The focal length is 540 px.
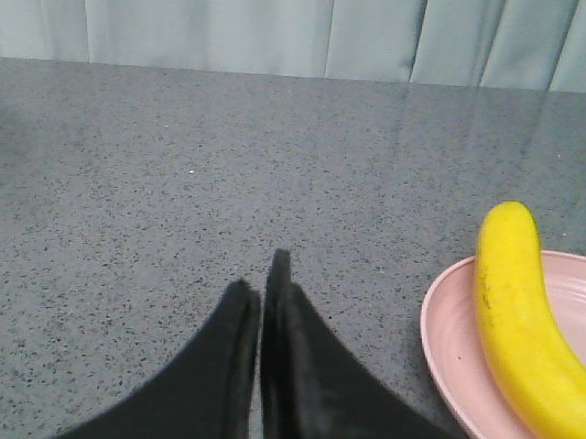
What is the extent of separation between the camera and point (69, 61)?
706mm

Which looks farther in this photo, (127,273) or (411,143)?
(411,143)

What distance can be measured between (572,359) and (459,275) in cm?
8.8

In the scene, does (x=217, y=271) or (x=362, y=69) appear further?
(x=362, y=69)

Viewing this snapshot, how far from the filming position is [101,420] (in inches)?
2.55

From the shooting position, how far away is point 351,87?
701mm

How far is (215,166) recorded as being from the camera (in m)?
0.501

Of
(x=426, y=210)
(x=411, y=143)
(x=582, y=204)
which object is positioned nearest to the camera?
(x=426, y=210)

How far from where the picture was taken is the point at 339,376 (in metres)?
0.081

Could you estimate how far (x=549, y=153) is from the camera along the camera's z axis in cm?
57.8

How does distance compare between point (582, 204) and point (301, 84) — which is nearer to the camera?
point (582, 204)

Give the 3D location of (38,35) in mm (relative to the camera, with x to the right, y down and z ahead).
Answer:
(-334, -241, 691)

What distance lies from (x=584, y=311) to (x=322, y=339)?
32.9cm

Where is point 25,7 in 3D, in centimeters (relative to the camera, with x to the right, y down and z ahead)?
(-34.1, -27.1, 67.1)

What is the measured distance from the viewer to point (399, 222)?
446mm

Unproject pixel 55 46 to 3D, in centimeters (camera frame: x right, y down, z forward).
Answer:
(-31.4, -22.8, 69.8)

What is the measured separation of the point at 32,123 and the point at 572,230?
51.5 cm

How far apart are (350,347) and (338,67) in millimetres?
482

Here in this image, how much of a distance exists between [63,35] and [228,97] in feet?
0.807

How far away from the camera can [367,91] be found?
690 millimetres

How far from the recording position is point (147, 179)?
472mm

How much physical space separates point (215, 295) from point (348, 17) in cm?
46.3

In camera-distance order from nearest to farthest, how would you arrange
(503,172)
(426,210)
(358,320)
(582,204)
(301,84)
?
(358,320), (426,210), (582,204), (503,172), (301,84)
